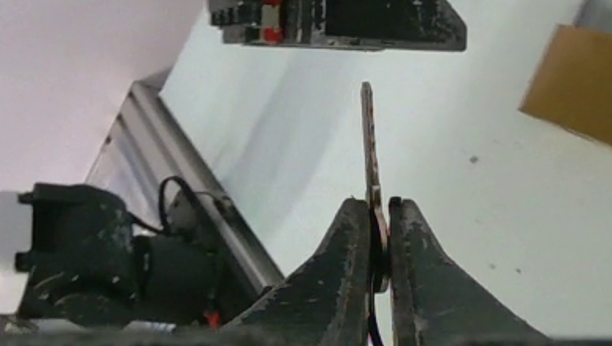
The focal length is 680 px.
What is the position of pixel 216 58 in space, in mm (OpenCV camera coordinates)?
(-82, -107, 643)

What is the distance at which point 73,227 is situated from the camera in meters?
0.46

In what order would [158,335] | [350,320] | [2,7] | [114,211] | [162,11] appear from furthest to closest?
[162,11] → [2,7] → [114,211] → [350,320] → [158,335]

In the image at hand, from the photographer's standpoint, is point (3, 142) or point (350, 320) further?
point (3, 142)

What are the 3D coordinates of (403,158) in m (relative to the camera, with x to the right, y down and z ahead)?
(0.062, -0.010, 0.419)

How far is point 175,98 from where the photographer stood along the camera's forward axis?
27.07 inches

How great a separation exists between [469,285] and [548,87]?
0.26 meters

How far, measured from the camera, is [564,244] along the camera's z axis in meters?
0.32

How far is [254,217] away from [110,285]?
120 mm

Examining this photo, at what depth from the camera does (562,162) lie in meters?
0.33

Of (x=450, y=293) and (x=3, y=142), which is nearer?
(x=450, y=293)

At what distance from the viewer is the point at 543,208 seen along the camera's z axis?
13.06 inches

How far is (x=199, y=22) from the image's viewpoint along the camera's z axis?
2.256 ft

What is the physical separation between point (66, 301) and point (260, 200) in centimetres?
15.4

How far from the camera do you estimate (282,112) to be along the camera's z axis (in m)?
0.54

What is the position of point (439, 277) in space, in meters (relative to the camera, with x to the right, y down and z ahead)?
(0.019, 0.015, 0.097)

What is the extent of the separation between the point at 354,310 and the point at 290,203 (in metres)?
0.41

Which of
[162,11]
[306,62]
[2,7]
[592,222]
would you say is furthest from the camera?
[162,11]

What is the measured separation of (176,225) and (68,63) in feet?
0.83

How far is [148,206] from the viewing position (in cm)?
66.6

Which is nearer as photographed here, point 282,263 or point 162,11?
point 282,263

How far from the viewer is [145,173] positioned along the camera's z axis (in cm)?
68.7

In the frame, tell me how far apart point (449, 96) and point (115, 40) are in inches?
17.89
